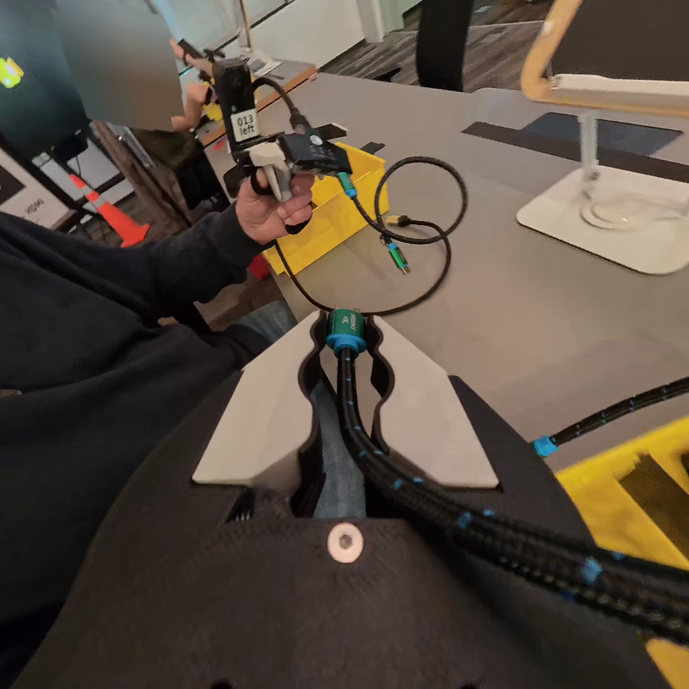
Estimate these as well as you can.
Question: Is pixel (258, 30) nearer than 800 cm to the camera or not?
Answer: Yes

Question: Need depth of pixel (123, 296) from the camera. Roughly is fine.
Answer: 43 cm

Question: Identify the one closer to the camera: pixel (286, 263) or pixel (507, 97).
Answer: Pixel (286, 263)

